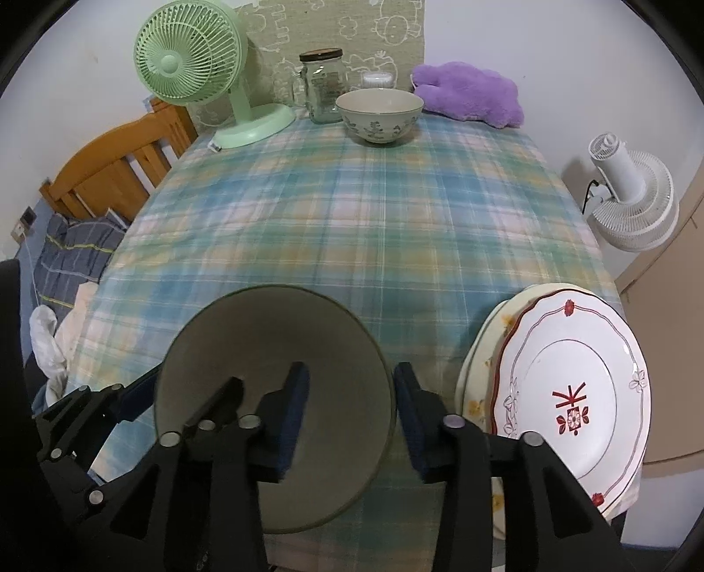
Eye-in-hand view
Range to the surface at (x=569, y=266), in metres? 0.231
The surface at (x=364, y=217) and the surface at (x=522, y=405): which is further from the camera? surface at (x=364, y=217)
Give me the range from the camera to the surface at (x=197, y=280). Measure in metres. 0.260
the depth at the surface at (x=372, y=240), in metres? 0.264
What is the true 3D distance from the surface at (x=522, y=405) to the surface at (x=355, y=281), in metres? 0.172
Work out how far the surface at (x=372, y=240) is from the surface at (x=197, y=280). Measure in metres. 0.191
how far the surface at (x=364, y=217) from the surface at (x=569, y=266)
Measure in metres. 0.242
